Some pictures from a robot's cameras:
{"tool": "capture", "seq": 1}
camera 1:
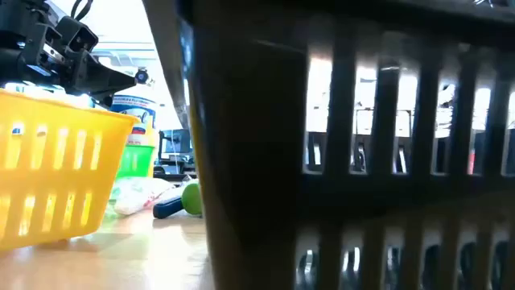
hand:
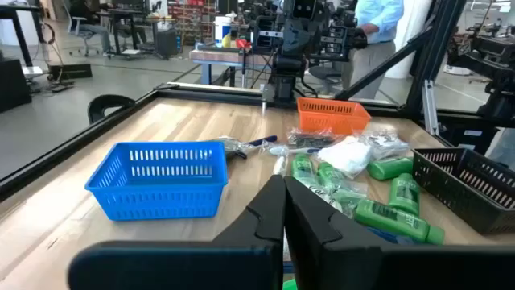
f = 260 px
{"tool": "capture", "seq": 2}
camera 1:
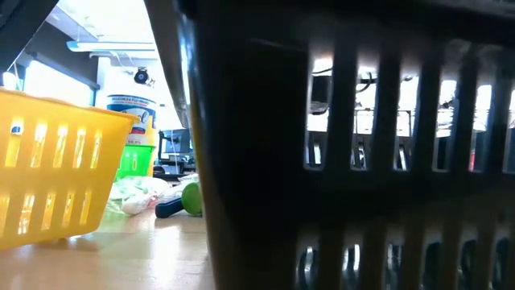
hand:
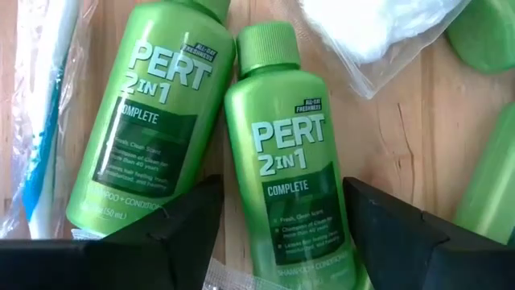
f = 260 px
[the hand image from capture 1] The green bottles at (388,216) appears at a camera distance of 32.6 centimetres.
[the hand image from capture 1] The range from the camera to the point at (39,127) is 244.0 centimetres.
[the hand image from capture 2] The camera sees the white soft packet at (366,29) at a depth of 9.4 centimetres.
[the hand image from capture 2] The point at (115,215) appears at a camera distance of 7.8 centimetres.
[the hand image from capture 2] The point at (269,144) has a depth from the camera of 8.0 centimetres.
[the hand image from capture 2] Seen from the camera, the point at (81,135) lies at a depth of 9.9 centimetres.
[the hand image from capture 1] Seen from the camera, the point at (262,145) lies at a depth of 52.4 centimetres.
